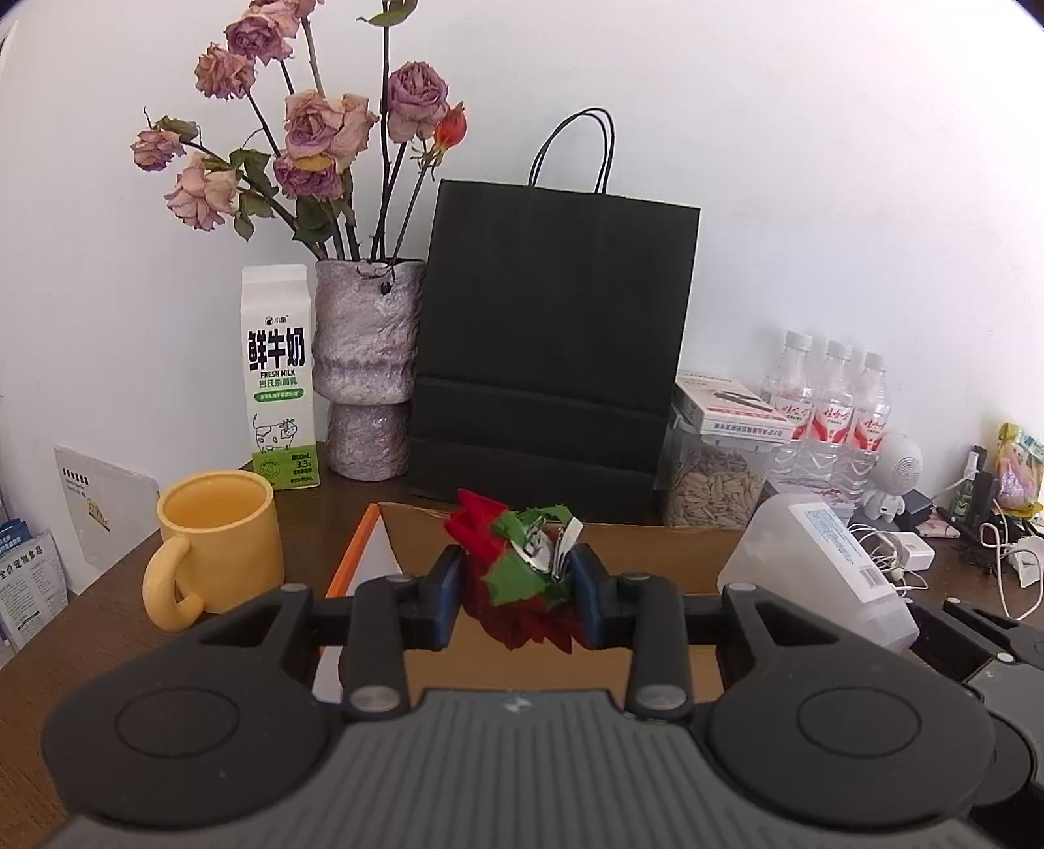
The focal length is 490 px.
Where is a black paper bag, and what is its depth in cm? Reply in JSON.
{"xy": [548, 352], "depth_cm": 46.4}
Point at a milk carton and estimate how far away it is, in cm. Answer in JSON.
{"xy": [281, 379], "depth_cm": 44.6}
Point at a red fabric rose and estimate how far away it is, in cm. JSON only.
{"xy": [486, 522], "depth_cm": 13.9}
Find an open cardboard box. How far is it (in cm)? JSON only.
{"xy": [652, 556], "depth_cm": 37.3}
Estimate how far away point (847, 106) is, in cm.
41.1
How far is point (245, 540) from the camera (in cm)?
29.6
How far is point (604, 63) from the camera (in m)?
0.446
